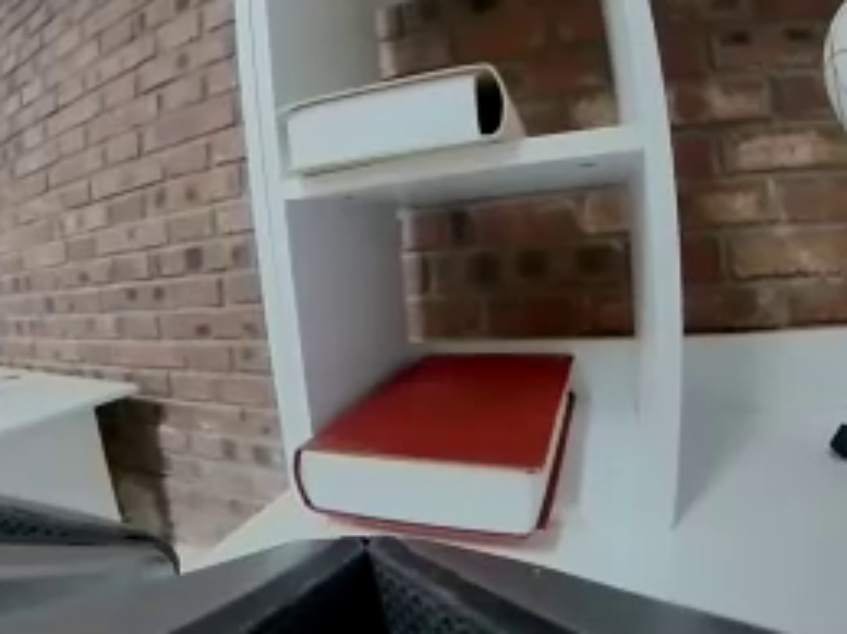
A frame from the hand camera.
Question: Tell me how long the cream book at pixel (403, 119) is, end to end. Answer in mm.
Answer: 157 mm.

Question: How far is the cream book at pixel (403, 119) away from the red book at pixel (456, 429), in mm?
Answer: 216 mm.

